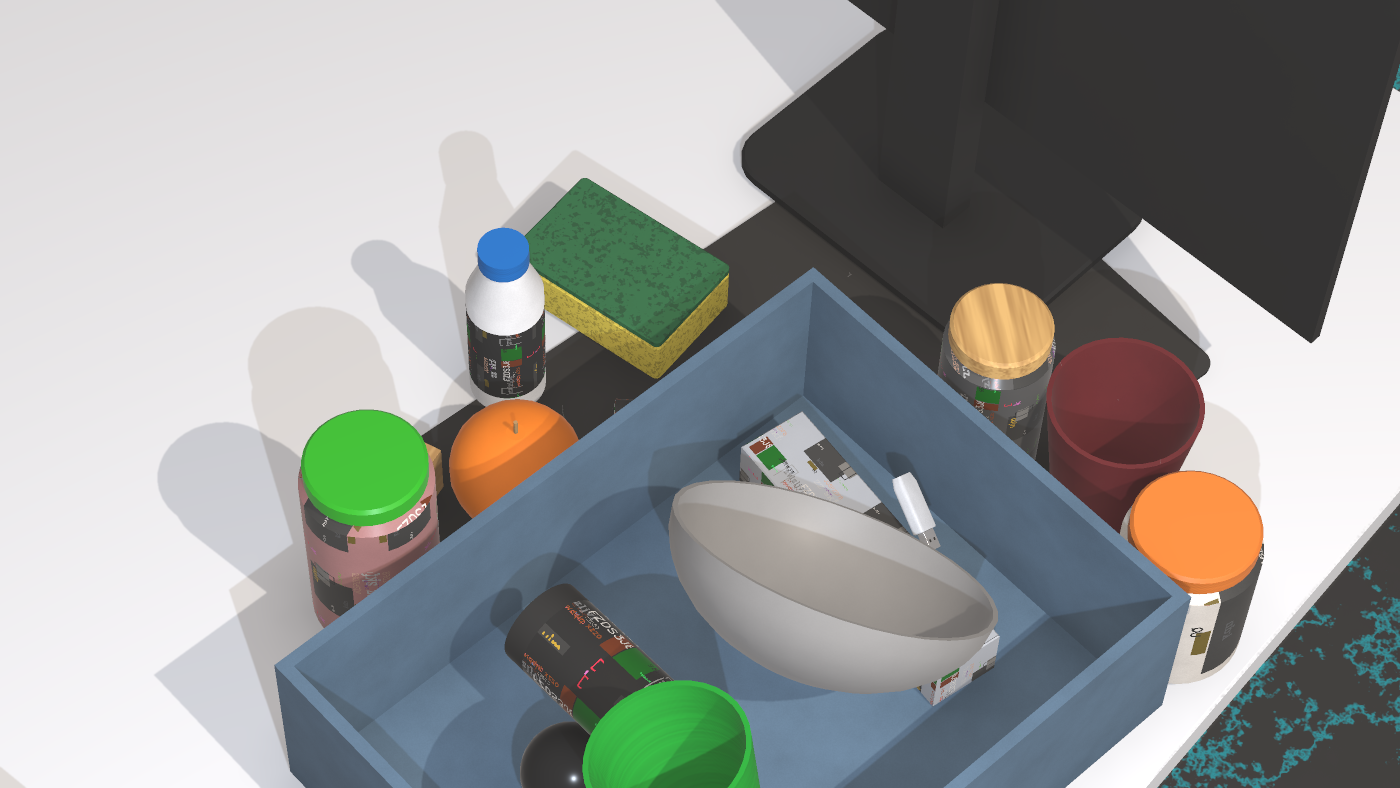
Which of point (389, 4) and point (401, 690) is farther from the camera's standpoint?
point (389, 4)

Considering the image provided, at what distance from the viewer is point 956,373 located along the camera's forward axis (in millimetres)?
1995

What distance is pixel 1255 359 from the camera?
7.073 feet

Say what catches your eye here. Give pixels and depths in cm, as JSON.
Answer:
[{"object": "cup", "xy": [1120, 421], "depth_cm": 208.2}, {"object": "bottle", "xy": [505, 321], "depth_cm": 204.0}]

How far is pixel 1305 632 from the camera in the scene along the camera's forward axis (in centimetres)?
281.4

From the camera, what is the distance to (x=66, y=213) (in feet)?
7.208

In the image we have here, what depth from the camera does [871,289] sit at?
217.6 cm

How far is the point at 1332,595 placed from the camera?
9.299ft

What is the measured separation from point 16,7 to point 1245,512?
0.884 m

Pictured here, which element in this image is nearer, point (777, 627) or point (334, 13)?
point (777, 627)

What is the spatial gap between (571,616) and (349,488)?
0.462 ft

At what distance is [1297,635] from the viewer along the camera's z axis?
9.227ft

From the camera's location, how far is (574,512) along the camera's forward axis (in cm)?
200.2

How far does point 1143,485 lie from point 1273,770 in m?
0.801

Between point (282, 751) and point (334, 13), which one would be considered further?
point (334, 13)

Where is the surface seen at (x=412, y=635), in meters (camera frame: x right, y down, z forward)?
(-0.161, 0.135, 1.956)

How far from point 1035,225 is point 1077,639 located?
297 mm

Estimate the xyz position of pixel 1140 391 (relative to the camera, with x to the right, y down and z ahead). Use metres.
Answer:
(0.259, -0.001, 2.058)
